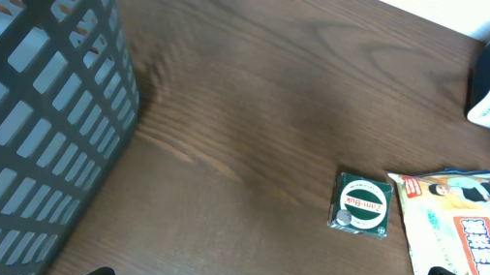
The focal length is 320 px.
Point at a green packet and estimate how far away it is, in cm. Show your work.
Position in the image: (360, 195)
Endpoints: (332, 199), (388, 211)
Apparent span = √((388 - 332)² + (211 - 199)²) = 57 px
True span ≈ 6.5 cm
Depth = focal length × true span / apparent span = 320 × 6.5 / 57 = 36.5 cm
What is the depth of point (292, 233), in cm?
36.6
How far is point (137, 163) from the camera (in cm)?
36.9
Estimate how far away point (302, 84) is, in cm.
42.5
